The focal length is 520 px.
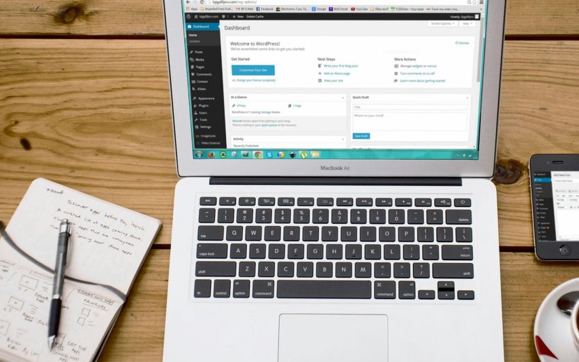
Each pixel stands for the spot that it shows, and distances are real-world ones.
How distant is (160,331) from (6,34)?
56 centimetres

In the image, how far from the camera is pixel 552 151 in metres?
0.78

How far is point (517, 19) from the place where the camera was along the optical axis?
0.83 m

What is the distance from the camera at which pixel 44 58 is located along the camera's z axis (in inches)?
34.5

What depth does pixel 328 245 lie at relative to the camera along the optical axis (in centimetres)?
73

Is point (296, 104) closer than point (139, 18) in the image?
Yes

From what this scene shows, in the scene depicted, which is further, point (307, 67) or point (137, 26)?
point (137, 26)

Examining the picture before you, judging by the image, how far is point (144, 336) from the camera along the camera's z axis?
74 cm

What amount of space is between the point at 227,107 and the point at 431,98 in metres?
0.29

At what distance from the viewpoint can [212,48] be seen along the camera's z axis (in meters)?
0.72

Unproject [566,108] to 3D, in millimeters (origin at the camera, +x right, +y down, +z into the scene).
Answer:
(438, -115, 799)

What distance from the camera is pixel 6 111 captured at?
0.86 metres

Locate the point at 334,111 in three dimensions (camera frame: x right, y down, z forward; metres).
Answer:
(0.06, -0.10, 0.73)

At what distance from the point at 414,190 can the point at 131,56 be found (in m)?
0.50

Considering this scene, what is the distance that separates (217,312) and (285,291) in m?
0.10

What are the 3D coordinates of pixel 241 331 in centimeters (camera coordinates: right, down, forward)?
(-6, 20, 70)

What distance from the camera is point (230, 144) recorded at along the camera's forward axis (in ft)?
2.50

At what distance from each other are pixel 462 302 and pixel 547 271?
0.15m

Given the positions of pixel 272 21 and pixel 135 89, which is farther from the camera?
pixel 135 89

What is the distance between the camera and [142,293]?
0.76 metres

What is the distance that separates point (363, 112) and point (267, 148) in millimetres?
147
